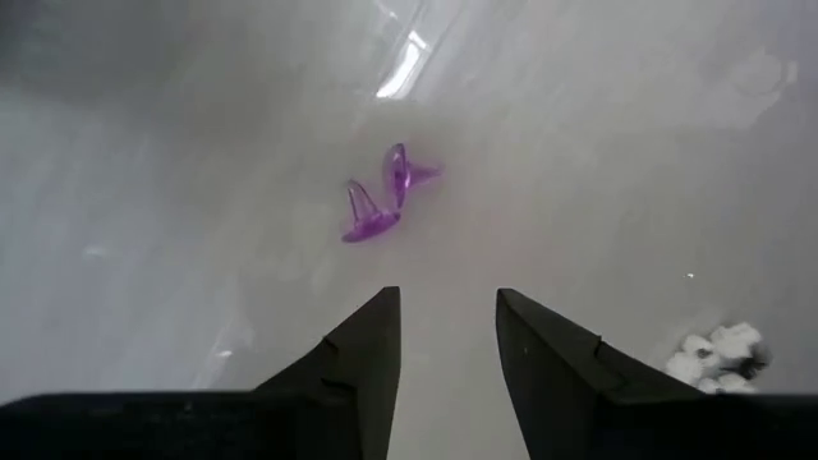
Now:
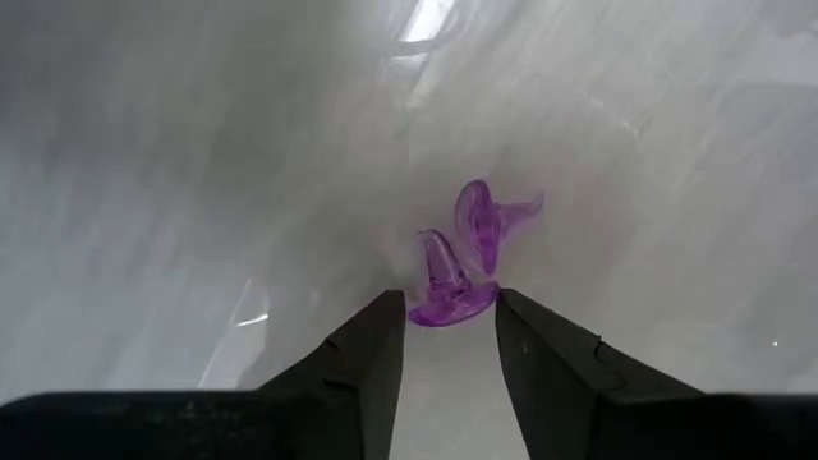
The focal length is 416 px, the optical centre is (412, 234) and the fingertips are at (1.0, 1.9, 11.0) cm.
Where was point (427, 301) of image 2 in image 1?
[353, 230]
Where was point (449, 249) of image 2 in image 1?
[365, 193]
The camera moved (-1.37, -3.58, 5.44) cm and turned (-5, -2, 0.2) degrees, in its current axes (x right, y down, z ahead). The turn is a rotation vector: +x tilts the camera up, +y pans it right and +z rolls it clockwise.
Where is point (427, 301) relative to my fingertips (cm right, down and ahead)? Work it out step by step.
Same point in image 1: (353, 230)
Lens distortion: small
Without the rotation = (353, 230) rotated by (5, 2, -0.2) degrees = (367, 194)
Parallax in y = 194 - 301 = -107 px
Pixels from centre = 194 - 234 = -40 px
Depth = (focal length × move down - pixels from centre × move ahead) / parallax = (416 × (-3.58) - (-40) × 5.44) / (-107) = (-1489.28 - (-217.6)) / (-107) = -1271.68 / (-107) = 11.9 cm
Right of the camera = (x - centre x) × depth / focal length = (427 - 412) × 11.9 / 416 = 0.4 cm
Down from the camera = (y - centre y) × depth / focal length = (301 - 234) × 11.9 / 416 = 1.9 cm
Offset = (right, down, depth) - fingertips = (0.4, 1.9, 11.9) - (1.0, 1.9, 11.0) = (-0.6, 0.0, 0.9) cm
Between the fingers? maybe
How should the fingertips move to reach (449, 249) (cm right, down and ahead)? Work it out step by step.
Same point in image 1: (365, 193)
Lens distortion: small
Without the rotation = (365, 193) rotated by (5, 2, -0.2) degrees = (379, 156)
Parallax in y = 156 - 249 = -93 px
Pixels from centre = 156 - 234 = -78 px
Depth = (focal length × move down - pixels from centre × move ahead) / parallax = (416 × (-3.58) - (-78) × 5.44) / (-93) = (-1489.28 - (-424.32)) / (-93) = -1064.96 / (-93) = 11.5 cm
Right of the camera = (x - centre x) × depth / focal length = (449 - 412) × 11.5 / 416 = 1.0 cm
Down from the camera = (y - centre y) × depth / focal length = (249 - 234) × 11.5 / 416 = 0.4 cm
Offset = (right, down, depth) - fingertips = (1.0, 0.4, 11.5) - (1.0, 1.9, 11.0) = (0.0, -1.5, 0.5) cm
Between the fingers? maybe
